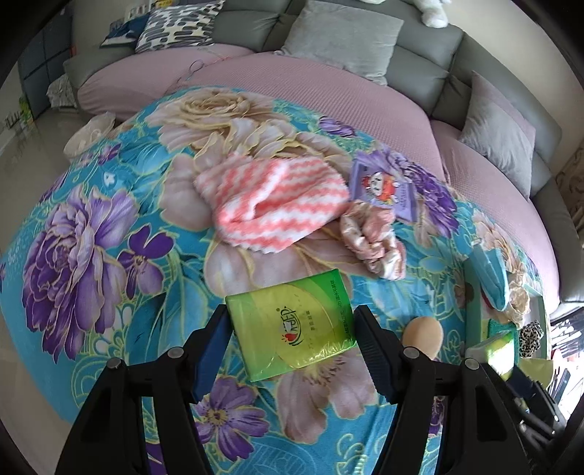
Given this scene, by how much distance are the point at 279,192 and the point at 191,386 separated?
203 millimetres

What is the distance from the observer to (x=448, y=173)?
17.27 inches

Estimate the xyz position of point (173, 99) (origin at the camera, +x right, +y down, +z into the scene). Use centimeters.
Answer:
(-22.7, -29.4, 31.6)

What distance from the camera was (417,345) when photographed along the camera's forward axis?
0.595ft

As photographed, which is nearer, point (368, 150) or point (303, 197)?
point (303, 197)

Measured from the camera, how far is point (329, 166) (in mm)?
270

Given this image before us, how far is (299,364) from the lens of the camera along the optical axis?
0.342ft

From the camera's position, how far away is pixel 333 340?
0.109 metres

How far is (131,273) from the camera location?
17.5 cm

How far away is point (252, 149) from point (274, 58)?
0.562 meters

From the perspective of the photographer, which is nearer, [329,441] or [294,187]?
[329,441]

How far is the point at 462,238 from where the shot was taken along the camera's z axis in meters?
0.285

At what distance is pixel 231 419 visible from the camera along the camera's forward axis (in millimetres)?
138

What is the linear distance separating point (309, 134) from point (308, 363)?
0.321 meters

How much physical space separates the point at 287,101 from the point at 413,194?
0.974 feet

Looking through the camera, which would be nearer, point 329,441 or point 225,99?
point 329,441

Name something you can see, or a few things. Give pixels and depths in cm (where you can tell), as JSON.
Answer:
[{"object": "beige sponge egg", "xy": [425, 333], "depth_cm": 18.8}, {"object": "pink scrunchie", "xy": [369, 240], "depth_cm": 21.3}, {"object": "floral blanket", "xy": [91, 255]}, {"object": "pink-covered grey sofa", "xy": [328, 80], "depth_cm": 47.5}, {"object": "green tissue pack", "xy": [292, 322], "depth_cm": 10.8}, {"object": "purple wipes packet", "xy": [383, 190], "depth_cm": 26.0}]

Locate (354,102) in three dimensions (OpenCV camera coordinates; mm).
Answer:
(152, -356, 433)
